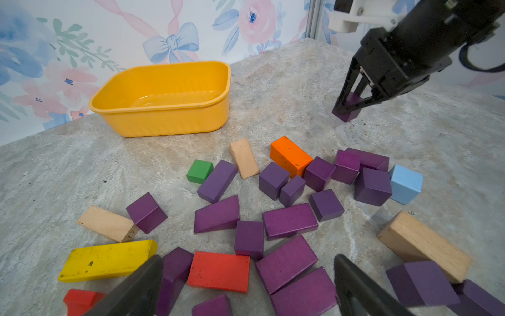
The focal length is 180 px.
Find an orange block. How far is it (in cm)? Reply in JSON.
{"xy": [291, 159], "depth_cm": 24.3}
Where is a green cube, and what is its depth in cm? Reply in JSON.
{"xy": [200, 171], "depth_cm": 25.9}
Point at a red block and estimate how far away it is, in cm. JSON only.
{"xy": [218, 271], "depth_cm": 17.6}
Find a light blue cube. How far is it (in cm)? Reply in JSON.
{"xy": [405, 185], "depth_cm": 20.9}
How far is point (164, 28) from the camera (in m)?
0.42
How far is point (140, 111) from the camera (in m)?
0.28
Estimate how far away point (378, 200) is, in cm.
21.7
